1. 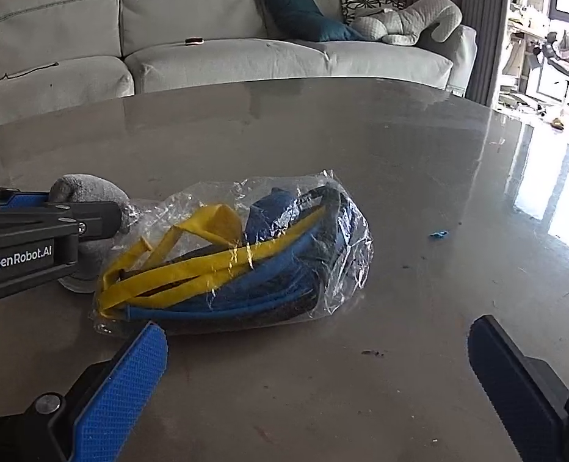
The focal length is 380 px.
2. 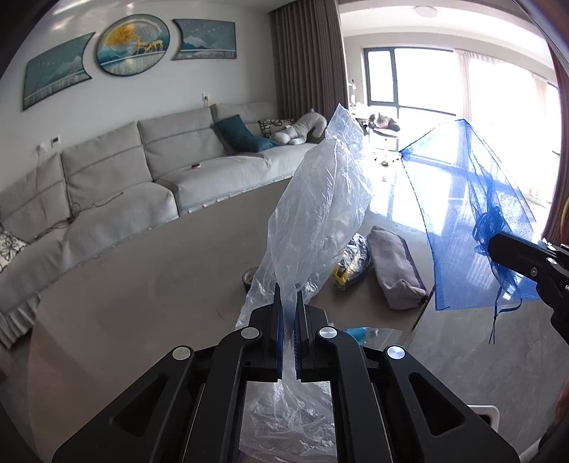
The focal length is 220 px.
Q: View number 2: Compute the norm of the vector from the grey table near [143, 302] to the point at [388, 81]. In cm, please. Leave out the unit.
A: 442.9
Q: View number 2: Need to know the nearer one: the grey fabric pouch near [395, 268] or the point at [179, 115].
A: grey fabric pouch near [395, 268]
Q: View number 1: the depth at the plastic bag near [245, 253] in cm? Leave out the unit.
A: 15.7
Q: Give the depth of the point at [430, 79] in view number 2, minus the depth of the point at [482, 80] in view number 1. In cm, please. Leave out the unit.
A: 51.2
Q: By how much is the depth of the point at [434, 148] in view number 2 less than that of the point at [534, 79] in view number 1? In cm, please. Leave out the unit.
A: 270.3
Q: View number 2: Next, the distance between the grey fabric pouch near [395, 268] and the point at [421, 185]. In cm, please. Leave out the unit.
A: 21.2
